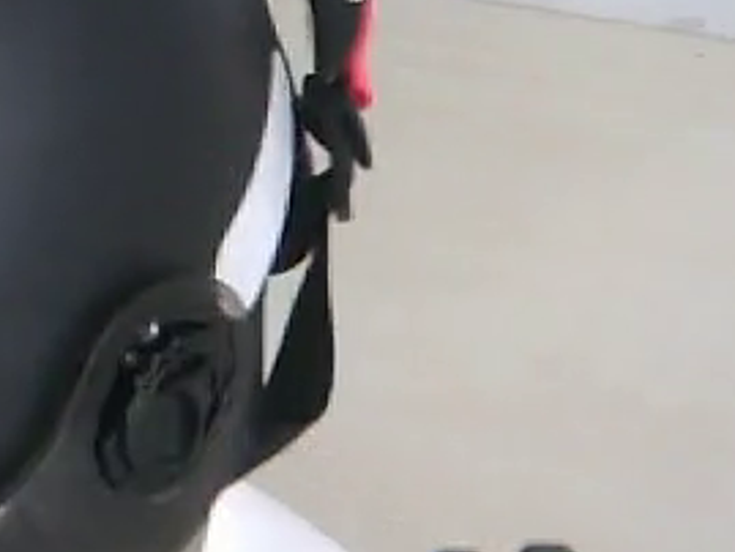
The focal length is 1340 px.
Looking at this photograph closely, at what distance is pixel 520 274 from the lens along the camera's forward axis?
62.4 centimetres

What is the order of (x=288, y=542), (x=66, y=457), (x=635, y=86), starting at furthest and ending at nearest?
(x=635, y=86) → (x=288, y=542) → (x=66, y=457)

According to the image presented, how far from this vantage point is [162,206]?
0.233 metres

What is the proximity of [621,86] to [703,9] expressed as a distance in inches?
2.39

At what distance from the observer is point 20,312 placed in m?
0.213

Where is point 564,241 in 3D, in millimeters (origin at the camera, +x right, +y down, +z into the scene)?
(93, -16, 631)

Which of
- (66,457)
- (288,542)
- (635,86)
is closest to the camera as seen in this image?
(66,457)

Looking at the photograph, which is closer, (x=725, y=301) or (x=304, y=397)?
(x=304, y=397)

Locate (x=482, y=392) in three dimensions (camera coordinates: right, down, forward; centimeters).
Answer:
(5.0, 5.1, 58.5)

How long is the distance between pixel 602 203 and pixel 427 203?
86mm

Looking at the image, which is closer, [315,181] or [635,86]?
[315,181]

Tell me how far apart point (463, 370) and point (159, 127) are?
0.375m

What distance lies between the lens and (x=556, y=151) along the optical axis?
671 mm

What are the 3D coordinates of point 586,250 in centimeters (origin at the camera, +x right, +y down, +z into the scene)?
(10.3, -1.2, 62.7)

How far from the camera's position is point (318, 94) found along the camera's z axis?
30.0 centimetres

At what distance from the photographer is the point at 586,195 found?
648mm

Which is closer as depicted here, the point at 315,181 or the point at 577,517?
the point at 315,181

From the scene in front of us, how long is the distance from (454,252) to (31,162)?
1.423ft

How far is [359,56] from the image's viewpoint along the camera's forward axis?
0.309 metres

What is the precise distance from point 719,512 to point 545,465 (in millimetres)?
74

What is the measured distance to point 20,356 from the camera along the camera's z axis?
21.3 cm

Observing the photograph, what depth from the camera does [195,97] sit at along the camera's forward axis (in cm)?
24.2

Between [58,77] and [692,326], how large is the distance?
1.372 feet
